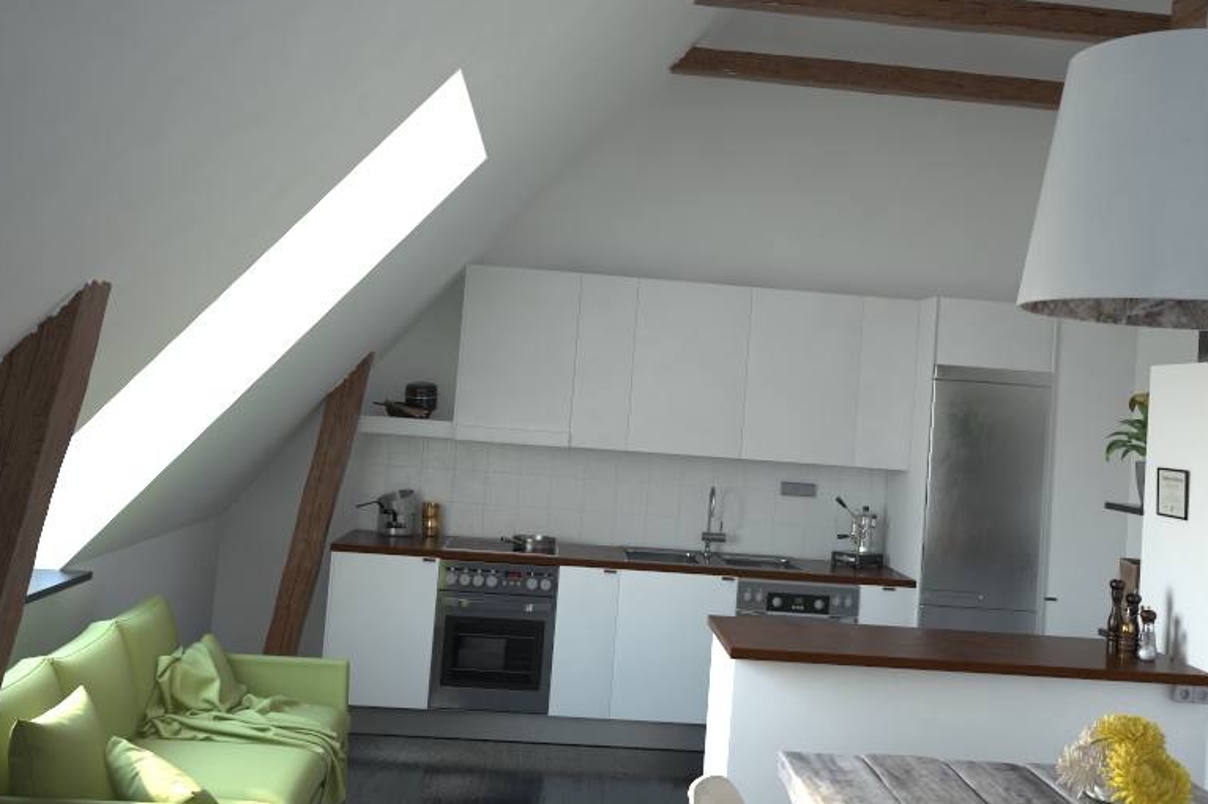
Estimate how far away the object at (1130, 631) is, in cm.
507.0
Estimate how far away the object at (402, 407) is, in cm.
742.6
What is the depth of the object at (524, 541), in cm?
729.9
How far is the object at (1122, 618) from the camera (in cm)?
515.8
